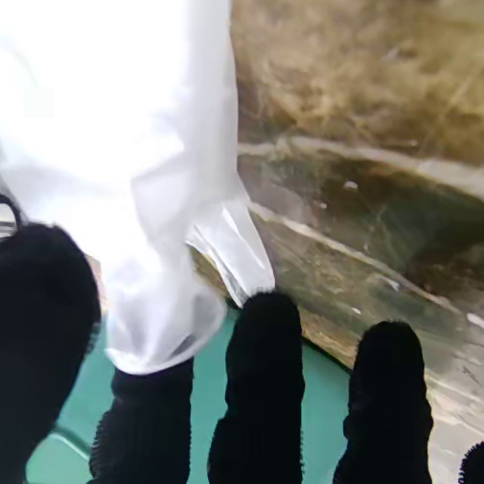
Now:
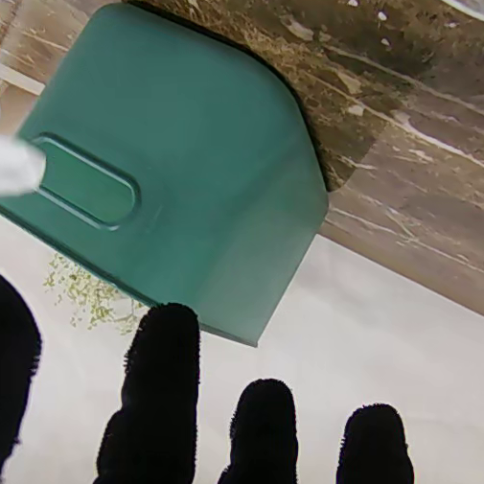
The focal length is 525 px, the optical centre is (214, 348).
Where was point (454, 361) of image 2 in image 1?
out of view
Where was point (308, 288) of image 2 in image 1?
out of view
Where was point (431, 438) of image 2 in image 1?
out of view
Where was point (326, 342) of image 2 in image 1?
out of view
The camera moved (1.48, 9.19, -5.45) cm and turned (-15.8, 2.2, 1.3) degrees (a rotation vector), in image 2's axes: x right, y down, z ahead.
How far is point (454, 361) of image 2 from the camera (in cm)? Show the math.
In image 1: out of view, so can't triangulate
Depth by eye ≈ 56.8 cm
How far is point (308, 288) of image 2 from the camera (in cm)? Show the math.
In image 1: out of view, so can't triangulate
Depth by eye ≈ 64.9 cm
